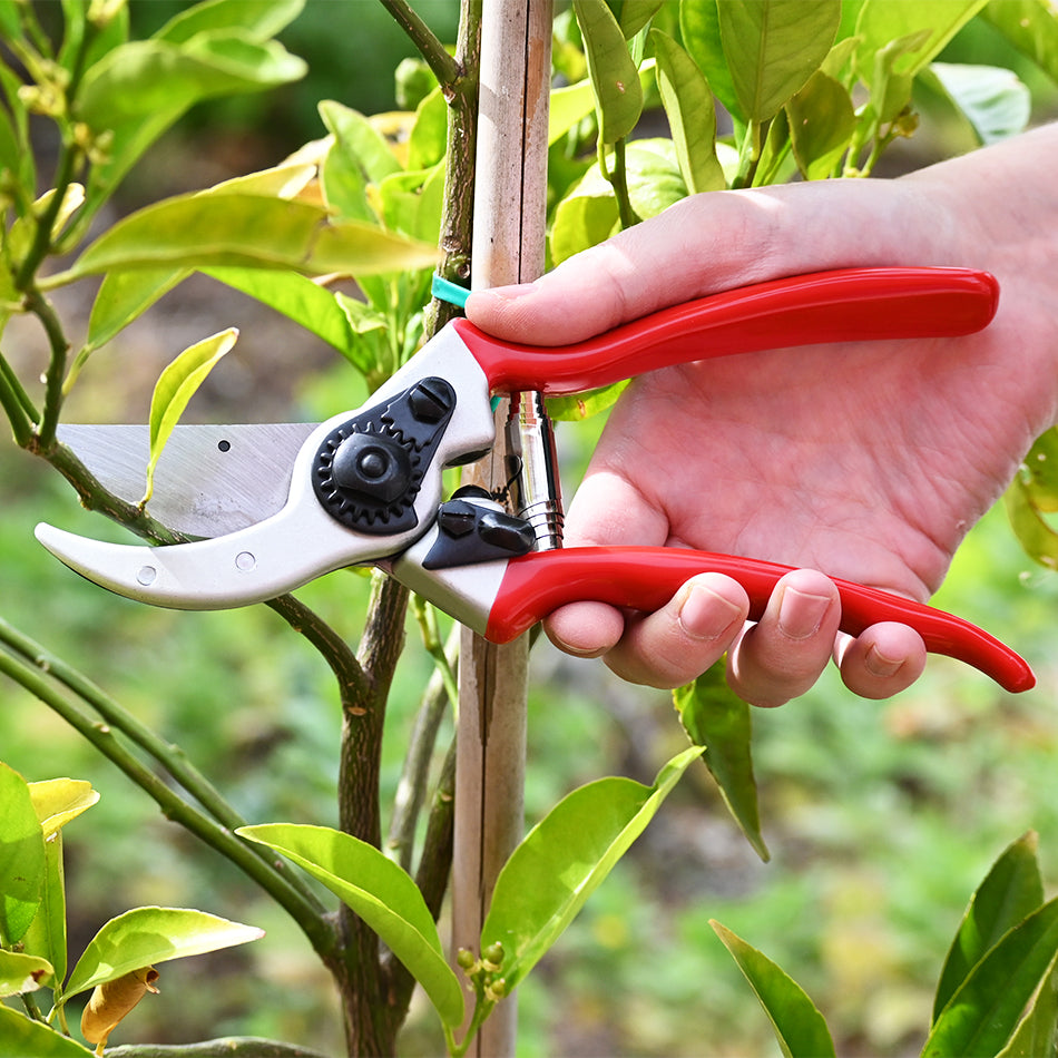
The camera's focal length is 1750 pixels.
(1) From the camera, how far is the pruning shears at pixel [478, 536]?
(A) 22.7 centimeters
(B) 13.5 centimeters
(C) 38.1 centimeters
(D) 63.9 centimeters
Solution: C
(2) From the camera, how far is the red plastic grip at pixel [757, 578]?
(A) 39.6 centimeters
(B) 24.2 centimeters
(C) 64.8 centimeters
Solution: A
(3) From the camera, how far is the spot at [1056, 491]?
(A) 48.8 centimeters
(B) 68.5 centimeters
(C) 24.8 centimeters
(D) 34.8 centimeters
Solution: A
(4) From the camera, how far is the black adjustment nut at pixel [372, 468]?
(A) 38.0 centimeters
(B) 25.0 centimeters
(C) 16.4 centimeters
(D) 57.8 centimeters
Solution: A
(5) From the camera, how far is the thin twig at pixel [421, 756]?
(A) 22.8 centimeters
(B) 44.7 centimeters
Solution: B
